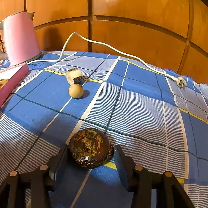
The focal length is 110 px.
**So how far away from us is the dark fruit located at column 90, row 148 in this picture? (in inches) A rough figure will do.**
Approximately 4 inches.

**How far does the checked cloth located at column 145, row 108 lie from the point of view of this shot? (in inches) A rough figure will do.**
7 inches from the camera.

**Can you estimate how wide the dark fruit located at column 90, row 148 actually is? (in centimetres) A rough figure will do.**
roughly 4 centimetres

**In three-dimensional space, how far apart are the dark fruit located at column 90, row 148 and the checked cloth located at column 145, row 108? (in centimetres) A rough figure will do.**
Roughly 13 centimetres.

